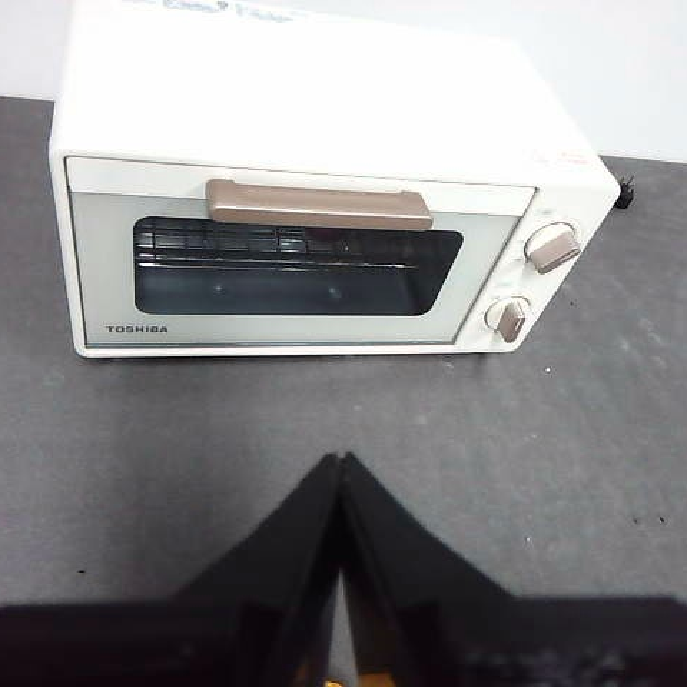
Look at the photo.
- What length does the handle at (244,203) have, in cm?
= 13.3
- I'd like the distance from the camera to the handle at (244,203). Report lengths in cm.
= 36.1
